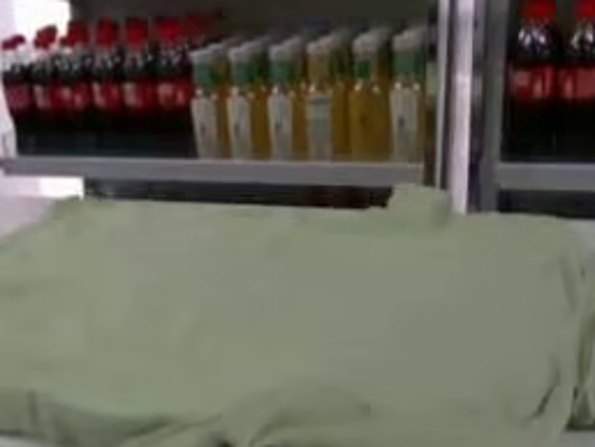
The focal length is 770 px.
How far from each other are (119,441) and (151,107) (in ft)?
3.715

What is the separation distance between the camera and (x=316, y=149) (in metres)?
1.360

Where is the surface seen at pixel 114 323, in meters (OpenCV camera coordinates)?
(-0.131, 0.071, 0.535)

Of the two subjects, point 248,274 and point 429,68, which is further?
point 429,68

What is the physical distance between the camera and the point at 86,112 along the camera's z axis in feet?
4.927

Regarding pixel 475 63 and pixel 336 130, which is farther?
pixel 336 130

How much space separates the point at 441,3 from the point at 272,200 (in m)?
0.569

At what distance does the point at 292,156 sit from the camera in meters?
1.380

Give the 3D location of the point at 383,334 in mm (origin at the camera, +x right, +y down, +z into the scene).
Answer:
(54, 72, 497)

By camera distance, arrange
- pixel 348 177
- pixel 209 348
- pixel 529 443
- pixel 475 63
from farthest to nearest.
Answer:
pixel 348 177 > pixel 475 63 > pixel 209 348 > pixel 529 443

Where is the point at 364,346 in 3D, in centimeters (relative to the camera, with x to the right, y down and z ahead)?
(4.1, 7.7, 47.9)

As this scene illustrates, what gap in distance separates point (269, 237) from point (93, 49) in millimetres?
949

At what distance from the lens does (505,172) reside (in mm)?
1232

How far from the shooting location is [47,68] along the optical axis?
1.509 m

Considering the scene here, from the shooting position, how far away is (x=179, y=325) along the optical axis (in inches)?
20.72

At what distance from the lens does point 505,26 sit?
1207mm

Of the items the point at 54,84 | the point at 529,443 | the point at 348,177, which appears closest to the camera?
the point at 529,443

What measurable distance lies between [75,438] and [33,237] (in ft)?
1.227

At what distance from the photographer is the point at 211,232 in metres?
0.725

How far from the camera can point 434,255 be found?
62.8 centimetres

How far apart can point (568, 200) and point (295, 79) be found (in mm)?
529

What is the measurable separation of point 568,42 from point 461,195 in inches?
10.79

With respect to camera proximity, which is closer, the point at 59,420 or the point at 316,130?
the point at 59,420
